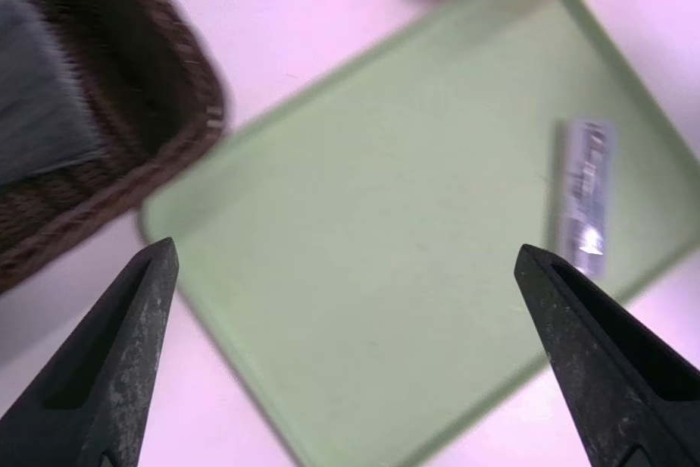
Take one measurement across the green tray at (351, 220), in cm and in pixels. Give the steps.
Actual size ≈ 39.4 cm
Edge pixels: (234, 368), (634, 76)
Apparent size = √((634 - 234)² + (368 - 76)²) = 495 px
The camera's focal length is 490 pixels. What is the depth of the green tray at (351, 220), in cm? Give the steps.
Depth = focal length · actual size / apparent size = 490 · 39.4 / 495 = 39.0 cm
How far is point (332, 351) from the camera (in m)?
0.35
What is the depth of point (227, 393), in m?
0.34
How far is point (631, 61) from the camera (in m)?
0.40
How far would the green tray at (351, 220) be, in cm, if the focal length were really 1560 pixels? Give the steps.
Depth = focal length · actual size / apparent size = 1560 · 39.4 / 495 = 124.2 cm
